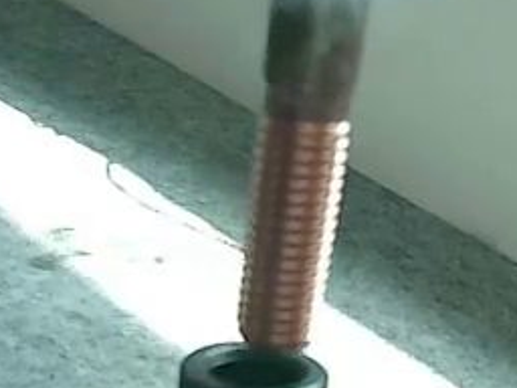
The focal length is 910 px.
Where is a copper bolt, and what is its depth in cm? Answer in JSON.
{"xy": [316, 43], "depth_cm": 9.2}
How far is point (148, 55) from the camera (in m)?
0.600
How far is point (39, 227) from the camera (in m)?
0.396
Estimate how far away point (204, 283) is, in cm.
39.6
